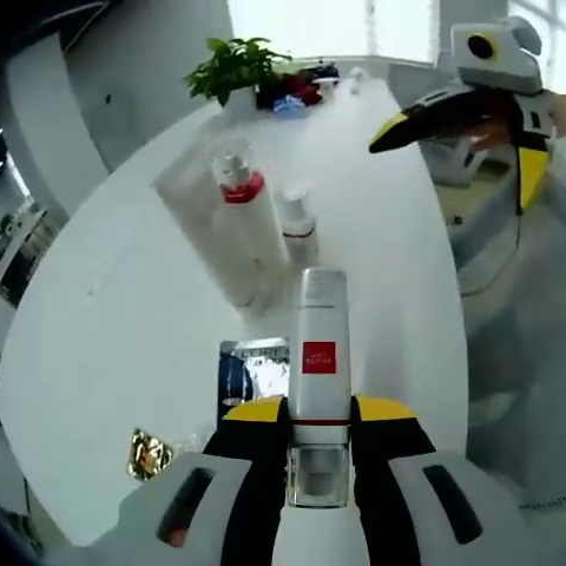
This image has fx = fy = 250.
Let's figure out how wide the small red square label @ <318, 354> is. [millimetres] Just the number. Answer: 15
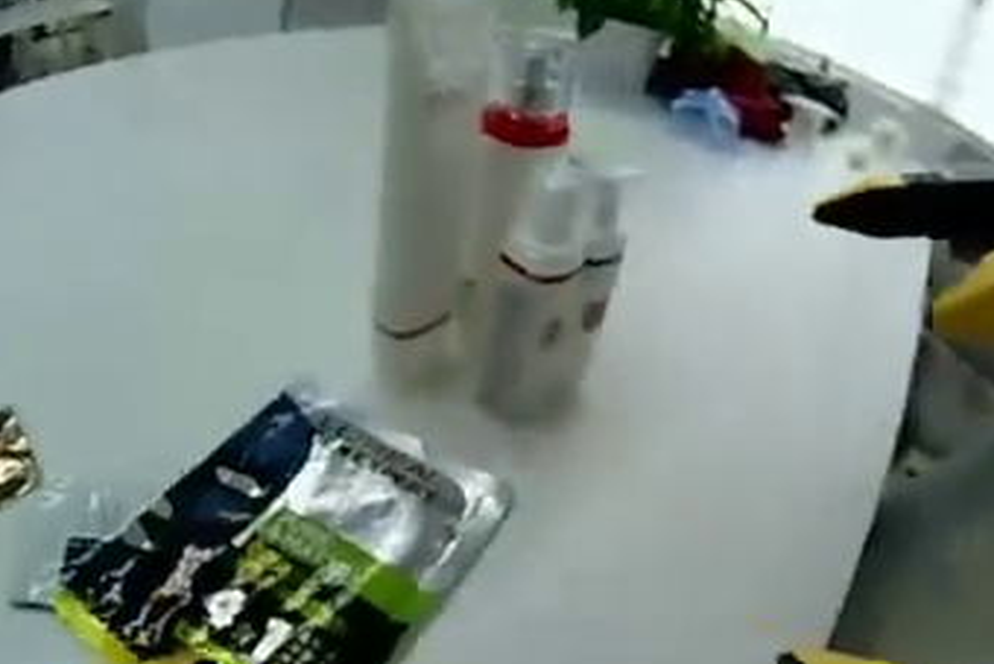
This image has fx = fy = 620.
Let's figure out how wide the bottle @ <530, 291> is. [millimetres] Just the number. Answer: 39
